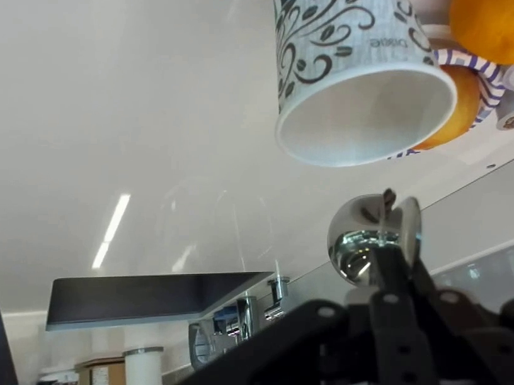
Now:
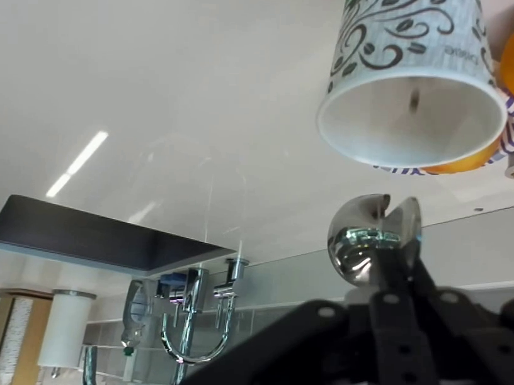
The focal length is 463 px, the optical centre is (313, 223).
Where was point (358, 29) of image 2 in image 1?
[288, 48]
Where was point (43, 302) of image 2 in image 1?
[117, 366]
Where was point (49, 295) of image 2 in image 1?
[121, 359]
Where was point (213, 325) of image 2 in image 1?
hidden
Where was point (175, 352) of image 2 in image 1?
hidden
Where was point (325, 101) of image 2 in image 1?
[278, 124]
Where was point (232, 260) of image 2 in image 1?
[273, 281]
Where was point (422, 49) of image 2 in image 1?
[348, 51]
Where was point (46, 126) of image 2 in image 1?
[63, 210]
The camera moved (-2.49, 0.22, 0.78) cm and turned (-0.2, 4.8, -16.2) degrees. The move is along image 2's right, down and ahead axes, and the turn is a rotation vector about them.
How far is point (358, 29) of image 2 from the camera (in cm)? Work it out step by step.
In image 1: (288, 48)
Lens distortion: small
Without the rotation = (288, 48) rotated by (0.2, -4.8, 16.2) degrees = (300, 40)
Disparity in x = 300 − 358 = -58 px
Pixels from centre = 300 − 313 = -13 px
Depth = (focal length × move right − pixels from centre × move ahead) / disparity = (463 × (-2.49) − (-13) × 0.78) / (-58) = (-1152.87 − (-10.14)) / (-58) = -1142.73 / (-58) = 19.7 cm
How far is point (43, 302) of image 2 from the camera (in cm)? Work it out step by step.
In image 1: (117, 366)
Lens distortion: small
Without the rotation = (117, 366) rotated by (0.2, -4.8, 16.2) degrees = (36, 302)
Disparity in x = 36 − 43 = -7 px, too small to triangulate
Depth by eye ≈ 149.2 cm
